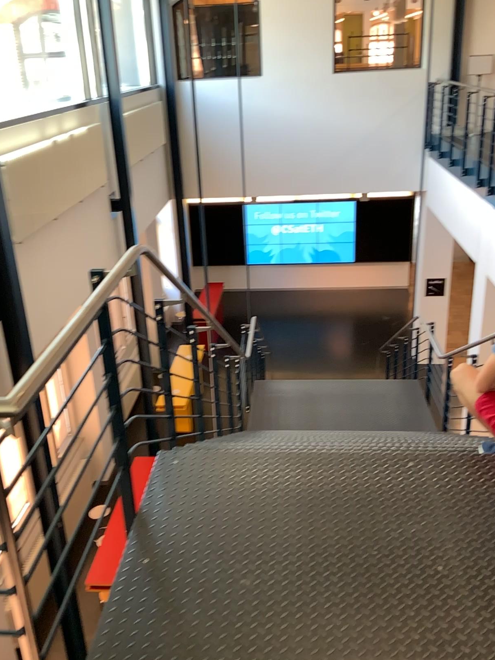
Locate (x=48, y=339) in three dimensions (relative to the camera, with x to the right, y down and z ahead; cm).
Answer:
(-58, 3, 190)

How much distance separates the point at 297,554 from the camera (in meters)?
2.26

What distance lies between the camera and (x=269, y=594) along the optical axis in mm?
2100

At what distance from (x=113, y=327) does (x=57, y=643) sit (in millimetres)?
1085

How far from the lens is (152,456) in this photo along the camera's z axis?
2.99 meters

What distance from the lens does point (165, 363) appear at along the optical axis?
3.44 meters

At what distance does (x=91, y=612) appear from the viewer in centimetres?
205

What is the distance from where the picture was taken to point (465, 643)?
190cm

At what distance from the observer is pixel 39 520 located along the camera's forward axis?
1811mm

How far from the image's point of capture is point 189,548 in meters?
2.31

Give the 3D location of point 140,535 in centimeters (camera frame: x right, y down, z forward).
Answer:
(-39, 75, 238)

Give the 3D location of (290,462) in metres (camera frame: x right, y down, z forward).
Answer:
(0.18, 0.56, 2.77)

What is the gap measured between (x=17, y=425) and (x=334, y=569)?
1.17 meters

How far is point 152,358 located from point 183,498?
90cm

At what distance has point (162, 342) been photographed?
11.1 ft
